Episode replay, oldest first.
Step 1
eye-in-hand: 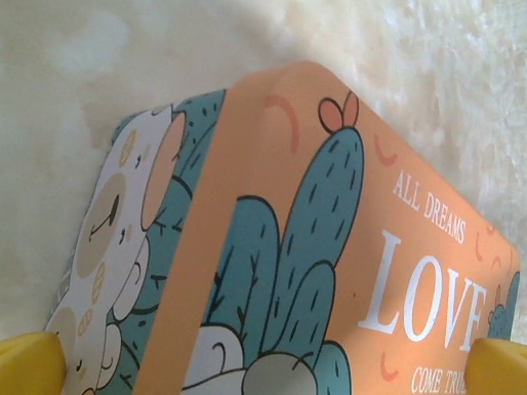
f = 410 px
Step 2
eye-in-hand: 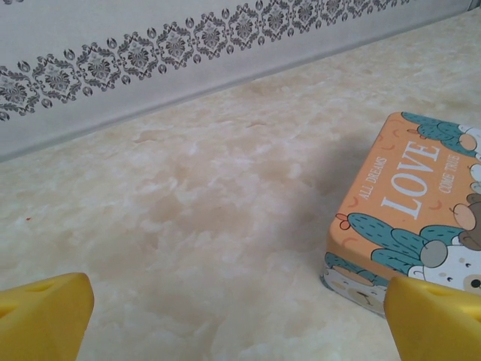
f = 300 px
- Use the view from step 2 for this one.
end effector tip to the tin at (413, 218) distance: 16.6 centimetres
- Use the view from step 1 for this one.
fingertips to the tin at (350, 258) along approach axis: 0.7 centimetres
